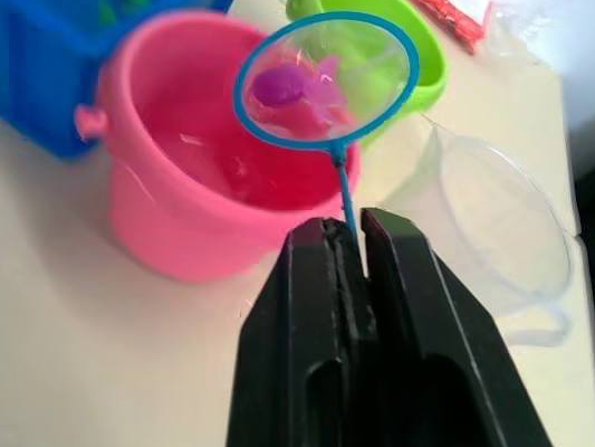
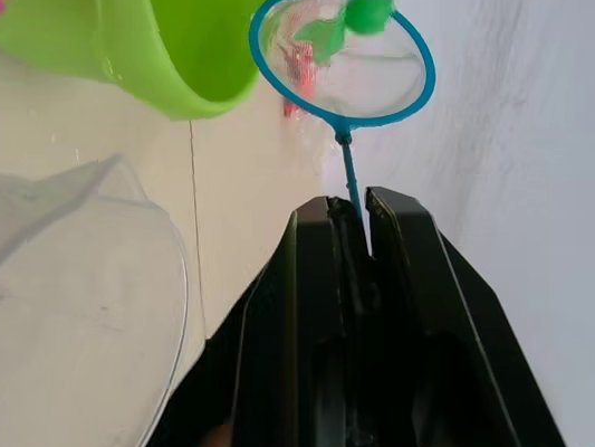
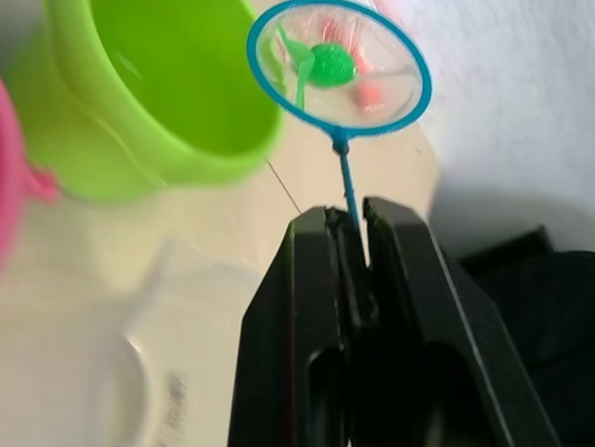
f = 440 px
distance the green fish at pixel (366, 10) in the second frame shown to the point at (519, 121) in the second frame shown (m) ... 0.57
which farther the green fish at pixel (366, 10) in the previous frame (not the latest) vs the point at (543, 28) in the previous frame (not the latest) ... point at (543, 28) in the previous frame (not the latest)
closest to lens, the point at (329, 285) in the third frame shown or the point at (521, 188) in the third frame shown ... point at (329, 285) in the third frame shown
